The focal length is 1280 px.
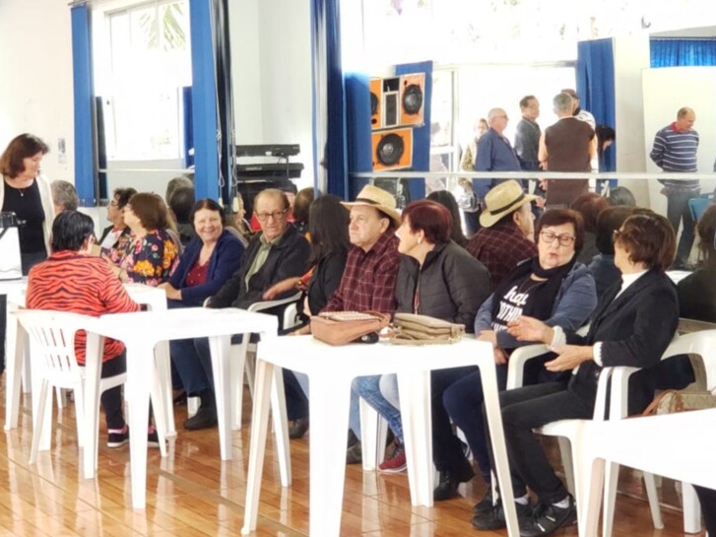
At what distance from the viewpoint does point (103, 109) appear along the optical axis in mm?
10275

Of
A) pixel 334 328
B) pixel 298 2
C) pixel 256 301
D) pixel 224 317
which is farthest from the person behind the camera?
pixel 298 2

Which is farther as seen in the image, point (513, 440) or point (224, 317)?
point (224, 317)

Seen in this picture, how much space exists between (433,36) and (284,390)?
6.78ft

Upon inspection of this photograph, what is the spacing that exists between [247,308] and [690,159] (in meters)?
2.17

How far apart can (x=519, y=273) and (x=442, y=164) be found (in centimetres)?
170

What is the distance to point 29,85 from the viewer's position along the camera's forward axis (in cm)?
1166

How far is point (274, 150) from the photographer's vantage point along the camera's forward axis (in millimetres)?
7629

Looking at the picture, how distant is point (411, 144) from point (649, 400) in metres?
2.70

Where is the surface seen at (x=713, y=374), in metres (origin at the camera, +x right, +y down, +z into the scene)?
(1.14, 0.34, 4.06)

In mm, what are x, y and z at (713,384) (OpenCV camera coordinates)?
(1100, 360, 3924)

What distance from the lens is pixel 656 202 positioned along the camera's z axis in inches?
191

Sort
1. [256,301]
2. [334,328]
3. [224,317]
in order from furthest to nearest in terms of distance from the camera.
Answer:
[256,301]
[224,317]
[334,328]

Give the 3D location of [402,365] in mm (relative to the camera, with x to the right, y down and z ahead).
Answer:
(130, 283, 3753)

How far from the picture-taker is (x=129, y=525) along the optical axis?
4.42 m

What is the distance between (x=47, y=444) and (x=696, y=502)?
115 inches

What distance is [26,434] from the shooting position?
19.6 ft

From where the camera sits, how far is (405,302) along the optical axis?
4.84 metres

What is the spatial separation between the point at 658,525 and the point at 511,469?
51cm

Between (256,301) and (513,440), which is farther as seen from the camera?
(256,301)

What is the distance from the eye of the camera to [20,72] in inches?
465

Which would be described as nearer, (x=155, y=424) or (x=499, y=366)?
(x=499, y=366)

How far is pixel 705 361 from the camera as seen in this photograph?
13.3 feet
